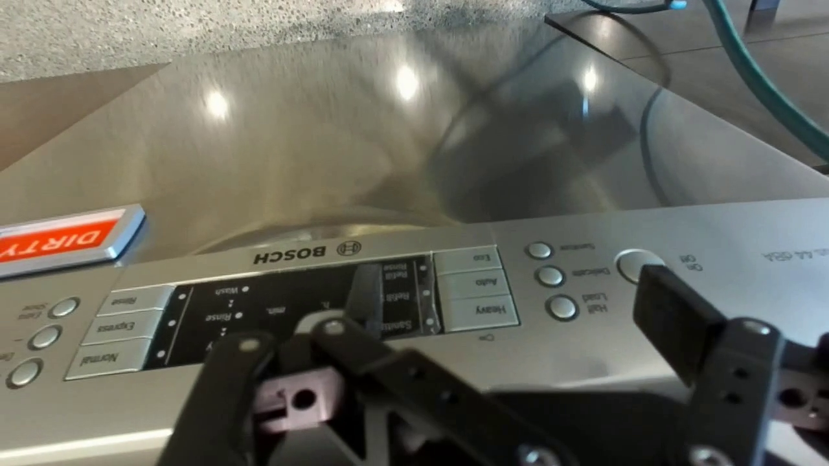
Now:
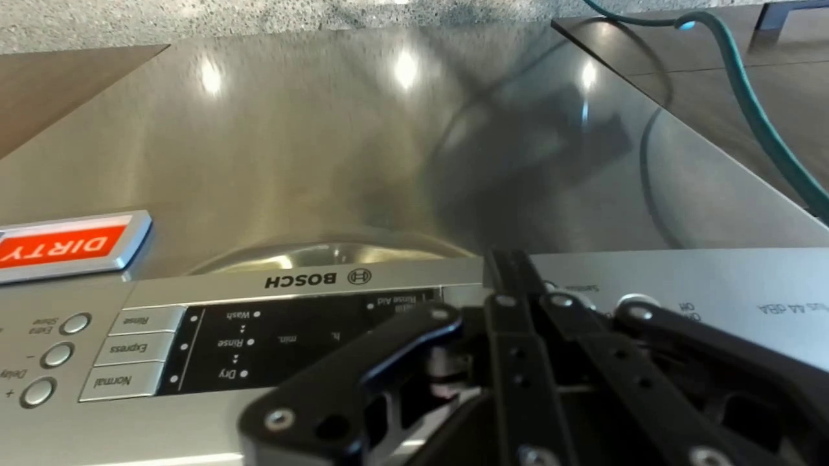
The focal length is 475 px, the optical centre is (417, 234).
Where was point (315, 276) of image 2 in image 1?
[304, 250]
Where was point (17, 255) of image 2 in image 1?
[11, 251]
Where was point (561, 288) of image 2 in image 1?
[556, 249]
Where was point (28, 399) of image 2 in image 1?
[15, 379]
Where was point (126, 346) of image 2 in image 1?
[114, 325]
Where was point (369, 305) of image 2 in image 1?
[359, 274]
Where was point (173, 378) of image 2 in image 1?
[160, 353]
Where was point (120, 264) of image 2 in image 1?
[112, 253]
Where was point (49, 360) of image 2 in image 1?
[37, 342]
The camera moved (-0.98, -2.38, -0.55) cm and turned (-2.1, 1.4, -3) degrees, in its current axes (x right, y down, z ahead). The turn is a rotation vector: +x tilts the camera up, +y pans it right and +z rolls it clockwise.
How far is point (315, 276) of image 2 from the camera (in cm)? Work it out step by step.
Same point in image 1: (304, 250)
Lens distortion: small
Corrected for the turn = (304, 250) rotated by (2.1, -1.4, 3) degrees = (291, 226)
Parallax in y = 226 - 276 = -50 px
Pixels from centre = 226 - 234 = -8 px
Depth = (focal length * move down - pixels from centre * move ahead) / parallax = (475 * (-2.38) - (-8) * (-0.55)) / (-50) = (-1130.5 - 4.4) / (-50) = -1134.9 / (-50) = 22.7 cm
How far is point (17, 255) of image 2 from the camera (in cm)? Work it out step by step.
Same point in image 1: (11, 251)
Lens distortion: small
Corrected for the turn = (11, 251) rotated by (2.1, -1.4, 3) degrees = (-9, 212)
Parallax in y = 212 - 255 = -43 px
Pixels from centre = 212 - 234 = -22 px
Depth = (focal length * move down - pixels from centre * move ahead) / parallax = (475 * (-2.38) - (-22) * (-0.55)) / (-43) = (-1130.5 - 12.1) / (-43) = -1142.6 / (-43) = 26.6 cm
